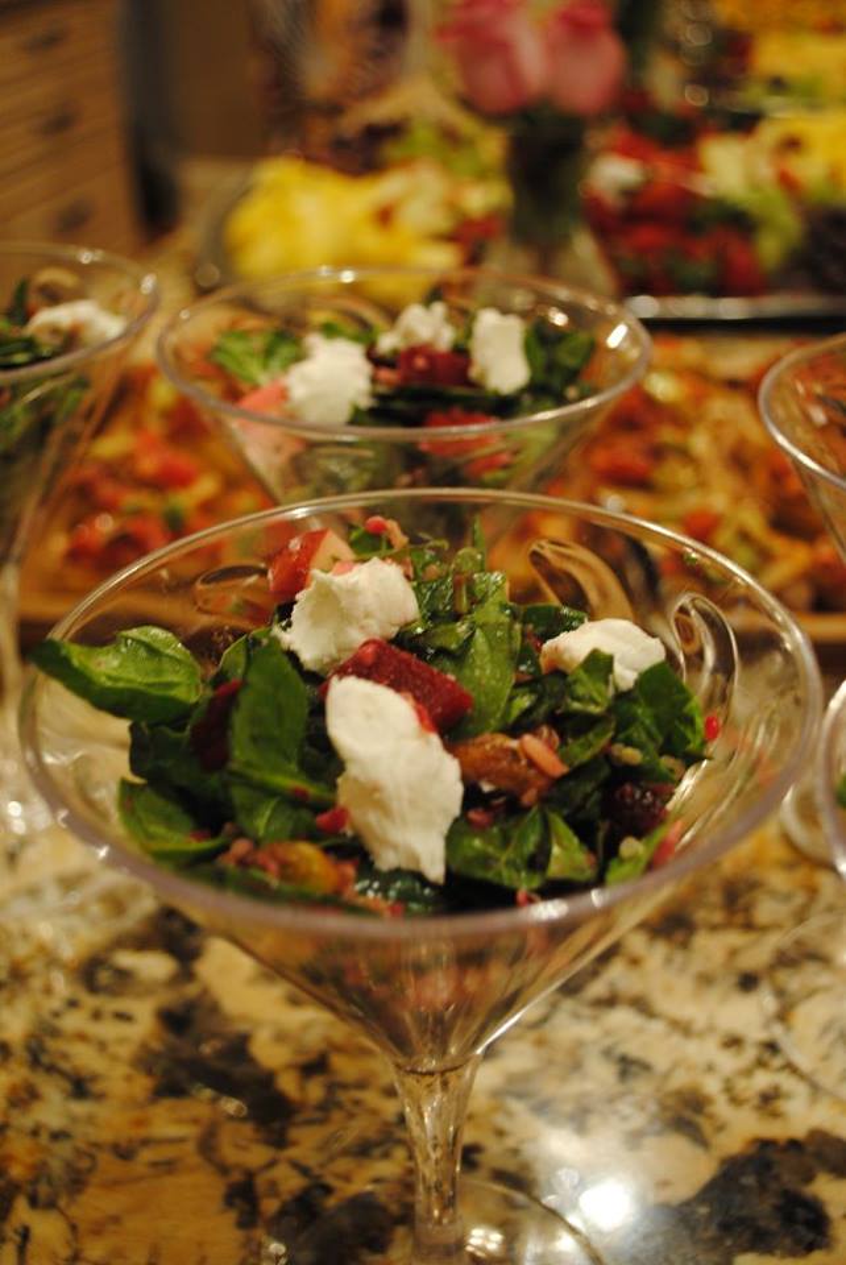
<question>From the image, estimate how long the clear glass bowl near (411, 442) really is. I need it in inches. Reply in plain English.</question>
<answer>close to 4.2 in</answer>
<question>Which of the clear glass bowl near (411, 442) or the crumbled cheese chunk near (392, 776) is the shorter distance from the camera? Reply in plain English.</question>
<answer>The crumbled cheese chunk is closer to the camera.</answer>
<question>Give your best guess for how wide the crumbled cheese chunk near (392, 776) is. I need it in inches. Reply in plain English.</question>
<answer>I'd say 0.7 in.</answer>
